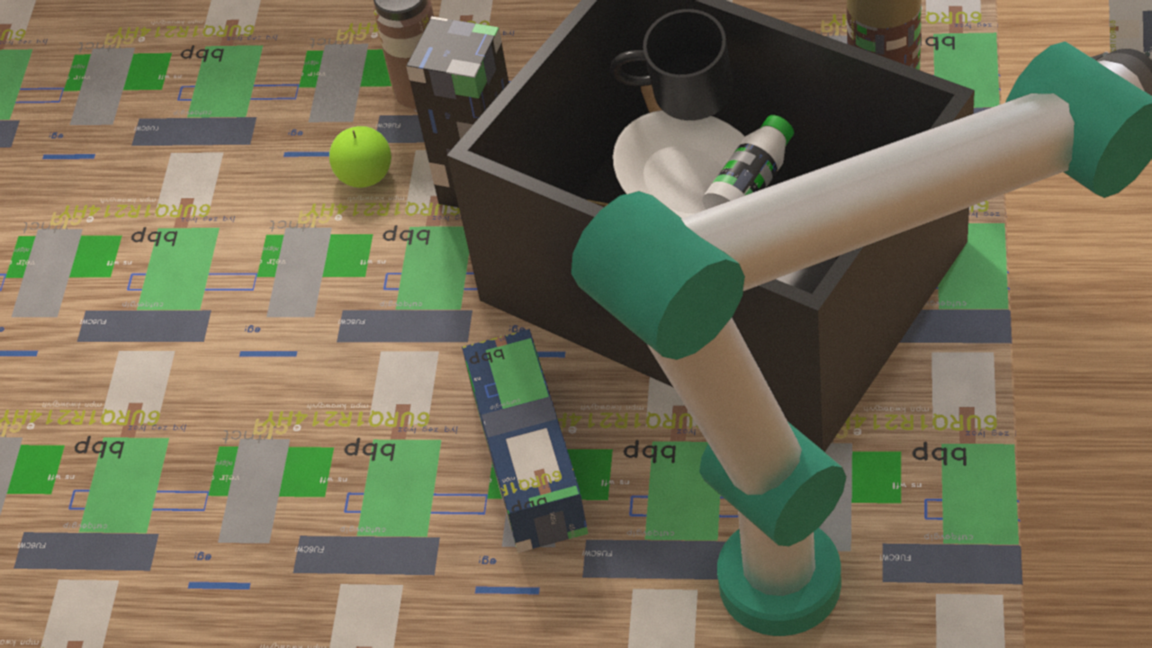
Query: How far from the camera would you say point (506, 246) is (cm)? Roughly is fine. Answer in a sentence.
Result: In camera coordinates, point (506, 246) has a depth of 219 cm.
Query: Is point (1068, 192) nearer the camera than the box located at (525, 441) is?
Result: no
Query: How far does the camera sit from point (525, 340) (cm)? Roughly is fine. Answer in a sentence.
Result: The camera depth at point (525, 340) is 217 cm.
